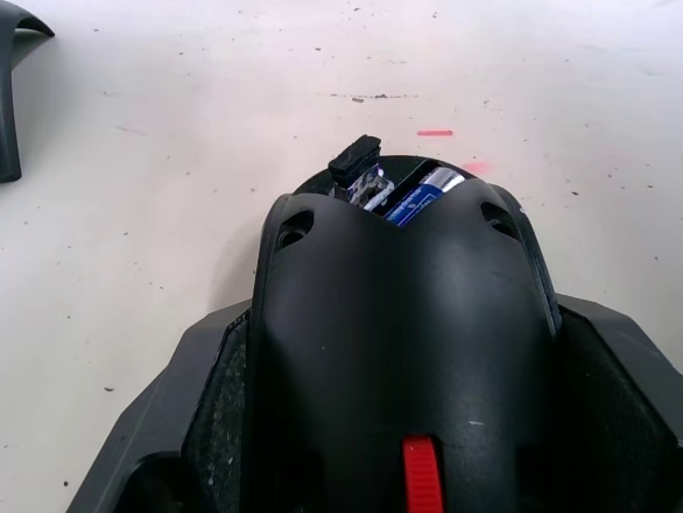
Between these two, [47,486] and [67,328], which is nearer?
[47,486]

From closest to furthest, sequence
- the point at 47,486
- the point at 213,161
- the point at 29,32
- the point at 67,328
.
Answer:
1. the point at 47,486
2. the point at 67,328
3. the point at 213,161
4. the point at 29,32

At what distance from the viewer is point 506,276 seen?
3.42 inches

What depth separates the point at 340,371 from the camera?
7.5 centimetres

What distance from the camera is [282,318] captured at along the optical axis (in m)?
0.083

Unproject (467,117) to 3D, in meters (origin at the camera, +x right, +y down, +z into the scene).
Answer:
(0.042, -0.046, 0.153)

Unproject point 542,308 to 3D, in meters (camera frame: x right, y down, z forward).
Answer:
(0.038, 0.010, 0.085)

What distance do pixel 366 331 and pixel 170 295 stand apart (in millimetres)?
59

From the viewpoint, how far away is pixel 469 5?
0.656 ft

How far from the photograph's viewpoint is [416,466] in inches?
2.62

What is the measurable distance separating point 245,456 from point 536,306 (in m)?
0.058

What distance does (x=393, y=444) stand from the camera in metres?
0.070

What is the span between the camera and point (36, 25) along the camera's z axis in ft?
0.623

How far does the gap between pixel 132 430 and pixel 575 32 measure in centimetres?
20.8

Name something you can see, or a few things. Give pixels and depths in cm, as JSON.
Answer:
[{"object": "blue battery", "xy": [422, 197], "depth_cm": 10.4}, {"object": "mouse cover", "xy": [2, 81], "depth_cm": 15.8}, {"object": "receiver", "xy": [356, 160], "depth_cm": 11.7}]

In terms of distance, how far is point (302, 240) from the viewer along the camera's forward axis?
3.74 inches

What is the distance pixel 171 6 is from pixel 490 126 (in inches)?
6.11

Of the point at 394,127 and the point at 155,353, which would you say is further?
the point at 394,127
